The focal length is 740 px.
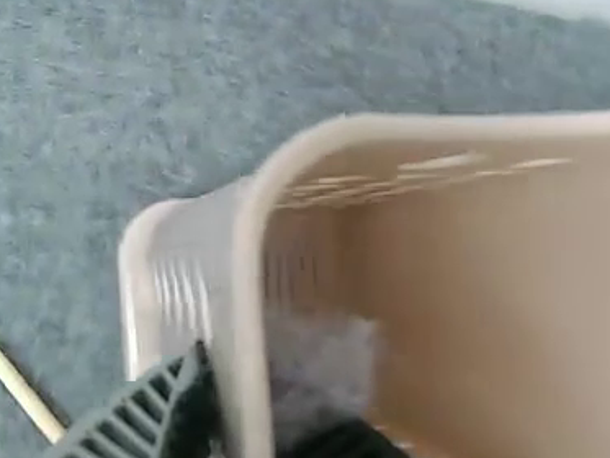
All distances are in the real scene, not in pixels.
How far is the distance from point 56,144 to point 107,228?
31mm

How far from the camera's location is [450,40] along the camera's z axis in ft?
0.925

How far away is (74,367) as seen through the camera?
0.229 metres

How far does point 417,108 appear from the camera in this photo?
0.275 meters

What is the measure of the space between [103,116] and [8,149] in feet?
0.103

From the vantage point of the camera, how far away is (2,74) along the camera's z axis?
0.237 m

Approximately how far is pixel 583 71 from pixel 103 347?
20.5 cm

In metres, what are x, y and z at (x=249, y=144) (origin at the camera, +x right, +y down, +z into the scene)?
(-0.019, -0.029, 0.254)

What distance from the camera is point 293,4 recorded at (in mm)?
268

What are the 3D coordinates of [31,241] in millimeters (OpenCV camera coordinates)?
(-86, 4, 231)

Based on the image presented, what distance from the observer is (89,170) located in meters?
0.239

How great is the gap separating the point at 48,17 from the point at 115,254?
80 millimetres

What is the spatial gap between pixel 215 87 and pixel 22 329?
0.101 meters

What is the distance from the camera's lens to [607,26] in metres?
0.300

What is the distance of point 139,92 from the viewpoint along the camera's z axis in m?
0.247

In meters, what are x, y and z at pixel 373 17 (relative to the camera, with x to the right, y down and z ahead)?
(0.025, -0.076, 0.275)

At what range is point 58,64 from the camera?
242mm
